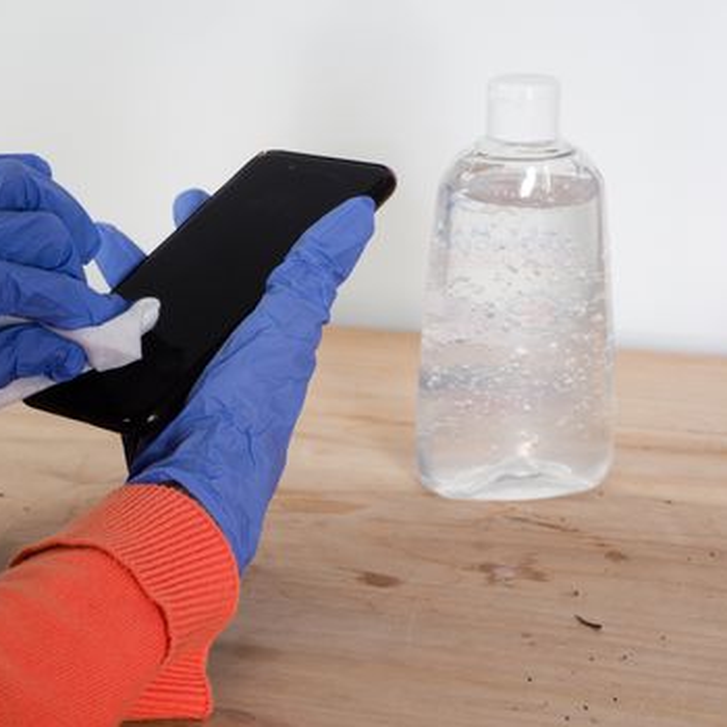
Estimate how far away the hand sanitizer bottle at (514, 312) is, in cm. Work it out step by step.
Edge pixels: (514, 74), (514, 499)
True span: about 27.4 cm
Span in the image = 499 - 74 = 425 px
Focal length: about 1420 px
Depth = focal length * true span / span in the image = 1420 * 27.4 / 425 = 91.5 cm
